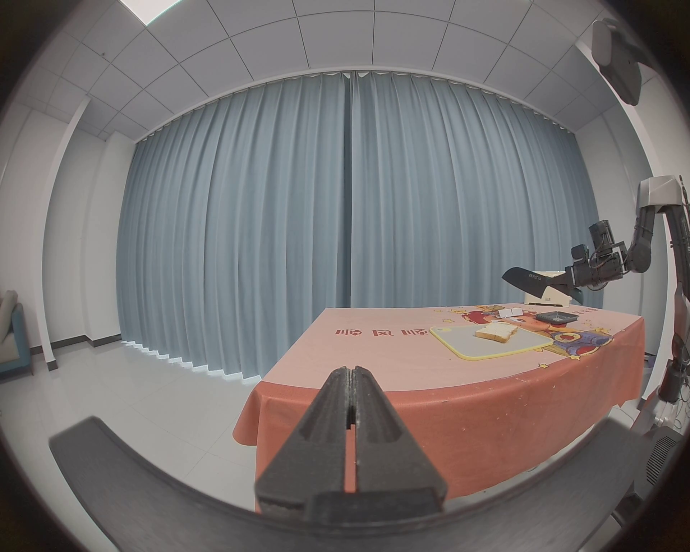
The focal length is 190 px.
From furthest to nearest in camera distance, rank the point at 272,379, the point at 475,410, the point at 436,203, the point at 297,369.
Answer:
the point at 436,203 > the point at 297,369 > the point at 272,379 > the point at 475,410

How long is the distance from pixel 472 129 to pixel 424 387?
2.027 m

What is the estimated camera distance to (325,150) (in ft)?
4.149

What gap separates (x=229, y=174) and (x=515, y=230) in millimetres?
2441

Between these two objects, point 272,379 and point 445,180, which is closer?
point 272,379

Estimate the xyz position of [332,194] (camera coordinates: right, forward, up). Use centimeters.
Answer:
(-8.1, 125.6, 56.3)

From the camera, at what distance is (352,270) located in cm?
122.5

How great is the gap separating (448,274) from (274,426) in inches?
53.17

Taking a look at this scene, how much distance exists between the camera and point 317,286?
1.281 metres

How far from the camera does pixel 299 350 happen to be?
0.343m

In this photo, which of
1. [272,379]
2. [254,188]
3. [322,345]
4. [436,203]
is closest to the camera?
[272,379]

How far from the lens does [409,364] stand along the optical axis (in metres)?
0.281

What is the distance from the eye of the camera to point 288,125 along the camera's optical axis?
1287 millimetres

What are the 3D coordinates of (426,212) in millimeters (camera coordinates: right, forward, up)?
(590, 1247, 453)

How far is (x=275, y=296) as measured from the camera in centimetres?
133.0

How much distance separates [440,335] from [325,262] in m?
0.967

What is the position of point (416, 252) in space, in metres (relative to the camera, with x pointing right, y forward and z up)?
(0.503, 1.251, 0.159)

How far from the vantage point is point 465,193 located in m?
1.217

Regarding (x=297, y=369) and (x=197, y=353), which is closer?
(x=297, y=369)

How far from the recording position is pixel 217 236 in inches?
52.67

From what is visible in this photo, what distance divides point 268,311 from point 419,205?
1348mm

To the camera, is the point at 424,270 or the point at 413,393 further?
the point at 424,270

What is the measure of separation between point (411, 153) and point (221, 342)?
2137 mm
